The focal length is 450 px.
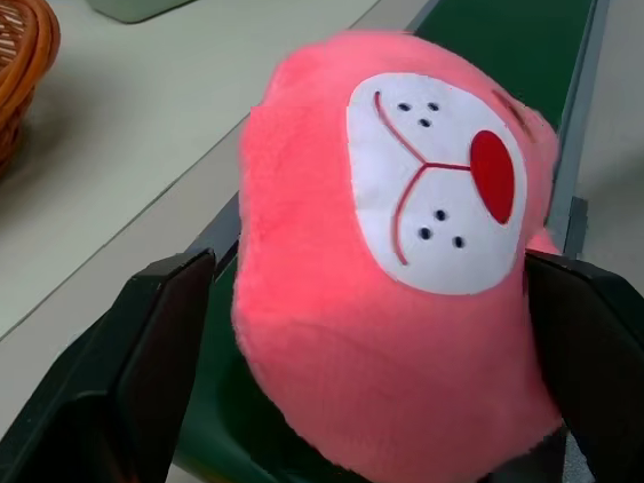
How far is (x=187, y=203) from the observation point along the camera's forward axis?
0.794ft

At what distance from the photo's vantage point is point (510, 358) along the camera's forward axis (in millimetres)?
84

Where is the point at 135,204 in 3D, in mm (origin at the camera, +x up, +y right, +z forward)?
(20, -101, 245)

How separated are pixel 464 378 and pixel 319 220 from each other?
1.45 inches

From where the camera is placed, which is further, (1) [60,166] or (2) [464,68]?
(1) [60,166]

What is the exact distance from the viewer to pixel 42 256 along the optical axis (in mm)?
225

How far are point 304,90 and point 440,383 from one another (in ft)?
0.210

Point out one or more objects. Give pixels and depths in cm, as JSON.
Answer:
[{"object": "toy", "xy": [404, 258], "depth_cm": 7.6}]

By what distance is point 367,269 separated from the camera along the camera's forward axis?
0.074 metres

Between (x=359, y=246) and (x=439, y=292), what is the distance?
0.61 inches

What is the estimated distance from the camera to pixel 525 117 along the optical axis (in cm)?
11.0

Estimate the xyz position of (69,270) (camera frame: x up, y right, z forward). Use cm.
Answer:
(-1.4, -12.3, 21.7)

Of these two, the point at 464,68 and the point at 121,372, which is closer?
the point at 121,372

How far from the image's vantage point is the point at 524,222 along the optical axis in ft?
0.309

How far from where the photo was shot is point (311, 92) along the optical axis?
95mm

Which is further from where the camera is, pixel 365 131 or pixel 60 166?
pixel 60 166

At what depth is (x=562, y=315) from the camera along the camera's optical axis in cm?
8.3
